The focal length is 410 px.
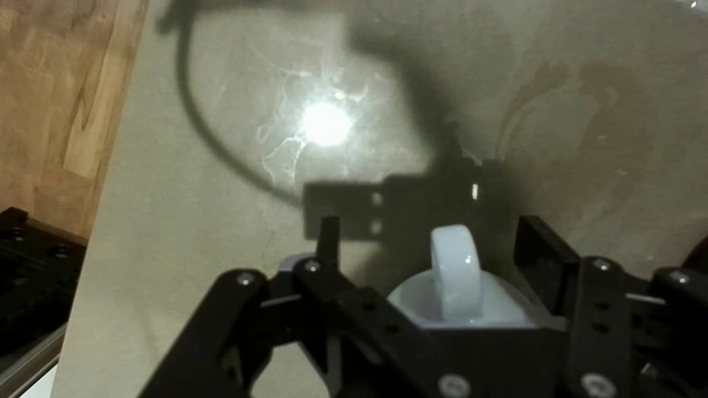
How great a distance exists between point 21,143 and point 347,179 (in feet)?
4.493

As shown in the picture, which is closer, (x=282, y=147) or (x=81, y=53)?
(x=282, y=147)

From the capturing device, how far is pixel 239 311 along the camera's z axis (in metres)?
0.100

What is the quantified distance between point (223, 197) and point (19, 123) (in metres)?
1.317

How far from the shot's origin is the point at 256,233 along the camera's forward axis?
0.635 ft

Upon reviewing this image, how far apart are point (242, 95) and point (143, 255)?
0.312ft

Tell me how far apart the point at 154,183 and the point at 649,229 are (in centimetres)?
22.6

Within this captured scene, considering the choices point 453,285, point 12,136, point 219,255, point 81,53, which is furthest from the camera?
point 12,136

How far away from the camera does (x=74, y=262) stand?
114.8cm

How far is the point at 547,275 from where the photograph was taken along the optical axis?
141 millimetres

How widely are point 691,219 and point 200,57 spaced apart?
8.81 inches

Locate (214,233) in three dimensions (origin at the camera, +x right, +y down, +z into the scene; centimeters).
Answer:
(-6.8, 1.6, 19.5)

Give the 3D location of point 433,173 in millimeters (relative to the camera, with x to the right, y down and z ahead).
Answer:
(34, -12, 180)

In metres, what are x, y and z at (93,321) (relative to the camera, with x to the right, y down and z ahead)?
(-0.139, 0.064, 0.214)

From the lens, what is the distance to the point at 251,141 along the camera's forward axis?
0.594 feet

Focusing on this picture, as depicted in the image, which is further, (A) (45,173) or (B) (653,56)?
(A) (45,173)

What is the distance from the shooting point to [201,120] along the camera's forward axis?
0.180m

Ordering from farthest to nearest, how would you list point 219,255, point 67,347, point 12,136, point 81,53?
point 12,136
point 81,53
point 67,347
point 219,255

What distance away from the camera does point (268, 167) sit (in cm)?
18.4

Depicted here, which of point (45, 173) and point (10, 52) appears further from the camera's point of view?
point (45, 173)

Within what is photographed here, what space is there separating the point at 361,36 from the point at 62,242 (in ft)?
4.479

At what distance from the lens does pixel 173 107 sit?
0.179 meters

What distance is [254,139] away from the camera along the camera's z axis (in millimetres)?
181
